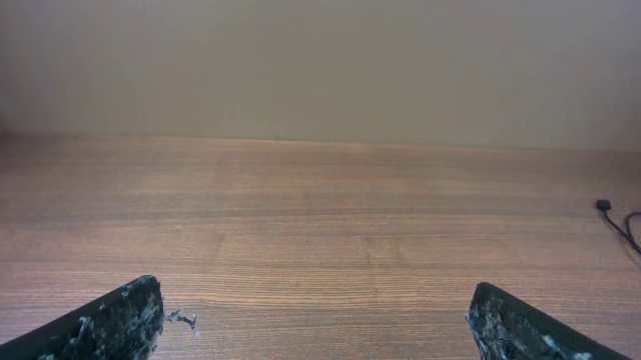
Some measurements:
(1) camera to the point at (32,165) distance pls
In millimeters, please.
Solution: 486 millimeters
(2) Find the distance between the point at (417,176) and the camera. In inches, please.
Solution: 20.5 inches
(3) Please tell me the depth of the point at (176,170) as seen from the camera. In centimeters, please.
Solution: 49.5 centimeters
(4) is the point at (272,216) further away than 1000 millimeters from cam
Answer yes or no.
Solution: no
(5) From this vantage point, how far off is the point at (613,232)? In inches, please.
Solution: 16.4 inches
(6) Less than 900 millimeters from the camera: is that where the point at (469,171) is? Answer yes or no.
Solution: yes
